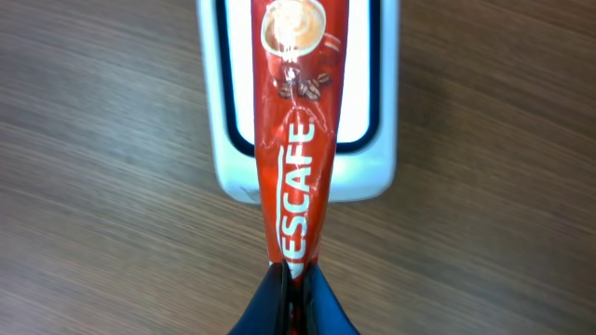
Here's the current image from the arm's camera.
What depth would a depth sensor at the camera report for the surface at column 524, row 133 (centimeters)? approx. 20.3 centimetres
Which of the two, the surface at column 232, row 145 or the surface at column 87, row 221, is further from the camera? the surface at column 87, row 221
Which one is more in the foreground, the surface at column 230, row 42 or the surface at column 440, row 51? the surface at column 230, row 42
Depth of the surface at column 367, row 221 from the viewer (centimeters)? approx. 20.2 centimetres
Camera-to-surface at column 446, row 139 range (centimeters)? approx. 20.5 centimetres
